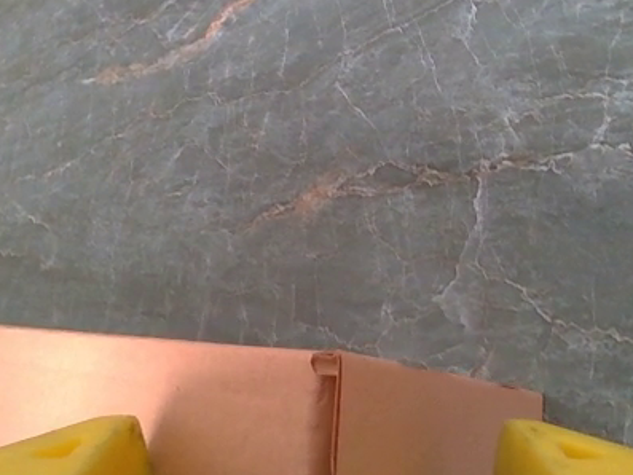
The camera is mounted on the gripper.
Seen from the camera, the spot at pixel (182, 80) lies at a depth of 286mm.
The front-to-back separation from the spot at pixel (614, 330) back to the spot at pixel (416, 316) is 32mm.
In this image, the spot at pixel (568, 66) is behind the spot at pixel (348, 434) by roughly 97mm.
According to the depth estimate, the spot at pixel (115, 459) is 84mm from the camera.
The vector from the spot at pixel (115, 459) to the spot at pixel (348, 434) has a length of 31mm.
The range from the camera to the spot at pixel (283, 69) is 249mm.
